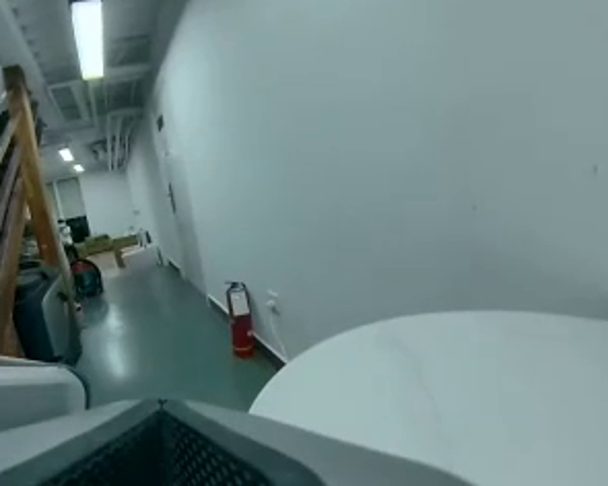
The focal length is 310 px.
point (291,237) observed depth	1302mm.
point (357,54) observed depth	771mm.
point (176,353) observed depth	2006mm.
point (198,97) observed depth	1829mm.
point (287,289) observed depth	1420mm.
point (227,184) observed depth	1776mm.
